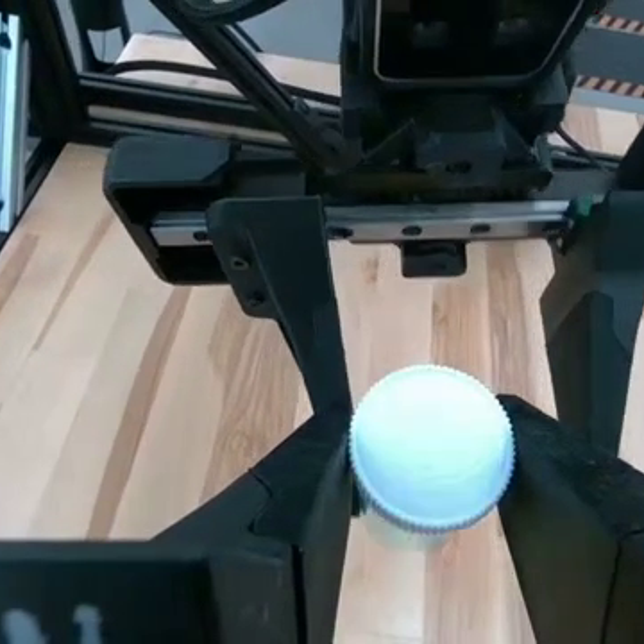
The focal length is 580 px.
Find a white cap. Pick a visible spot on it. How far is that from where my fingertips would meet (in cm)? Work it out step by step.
Where the fingertips would meet: pixel (420, 423), depth ≈ 10.9 cm
White cap: pixel (430, 440), depth ≈ 9.2 cm
Forward = object depth − fingertip depth = 9.2 − 10.9 = -1.7 cm
Right of the fingertips ≈ 0.0 cm
Down from the fingertips ≈ 0.0 cm
Distance = √(forward² + right² + down²) = √((-1.7)² + 0.0² + 0.0²) = 1.7 cm
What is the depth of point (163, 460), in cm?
34.7
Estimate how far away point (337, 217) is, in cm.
16.4
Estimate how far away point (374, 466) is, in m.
0.091
